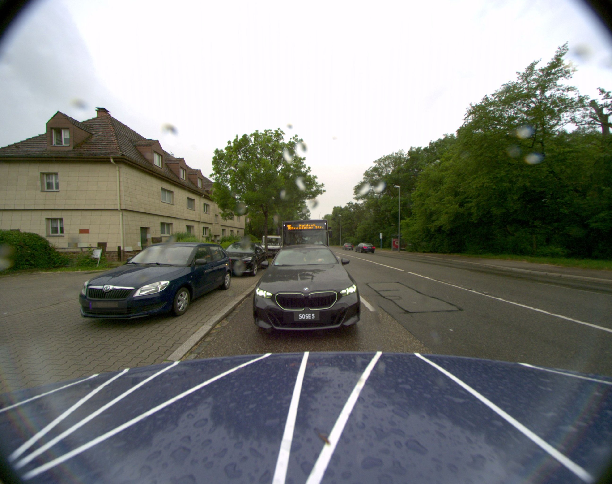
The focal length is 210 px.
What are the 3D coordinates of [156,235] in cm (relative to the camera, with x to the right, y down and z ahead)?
(-1114, -68, 1593)

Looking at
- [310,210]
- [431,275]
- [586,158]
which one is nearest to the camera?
[431,275]

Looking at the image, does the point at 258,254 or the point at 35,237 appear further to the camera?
the point at 35,237

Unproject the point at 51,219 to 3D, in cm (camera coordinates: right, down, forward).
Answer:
(-1523, -147, 1278)

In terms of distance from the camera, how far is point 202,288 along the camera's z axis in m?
5.19

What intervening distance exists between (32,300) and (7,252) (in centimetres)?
728

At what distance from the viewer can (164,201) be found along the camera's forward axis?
17.1m

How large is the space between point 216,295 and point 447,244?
27.6 m

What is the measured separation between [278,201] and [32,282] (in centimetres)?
1208

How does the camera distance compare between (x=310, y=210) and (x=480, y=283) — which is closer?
(x=480, y=283)

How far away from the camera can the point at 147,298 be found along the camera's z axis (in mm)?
3799

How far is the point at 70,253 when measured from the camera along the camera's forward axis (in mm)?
12880

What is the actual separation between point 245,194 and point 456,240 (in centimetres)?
2370

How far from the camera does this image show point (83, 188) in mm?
12607

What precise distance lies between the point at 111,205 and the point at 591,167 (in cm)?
2947

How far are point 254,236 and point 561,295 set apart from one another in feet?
105

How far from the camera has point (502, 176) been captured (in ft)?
45.4

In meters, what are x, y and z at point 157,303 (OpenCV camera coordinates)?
(-2.60, 1.03, 3.74)

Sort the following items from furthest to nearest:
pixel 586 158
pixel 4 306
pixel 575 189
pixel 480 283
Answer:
1. pixel 575 189
2. pixel 586 158
3. pixel 480 283
4. pixel 4 306

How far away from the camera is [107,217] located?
42.3ft

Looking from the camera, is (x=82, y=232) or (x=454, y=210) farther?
(x=454, y=210)

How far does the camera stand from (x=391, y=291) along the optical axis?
23.0 ft

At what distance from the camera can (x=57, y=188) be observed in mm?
13353
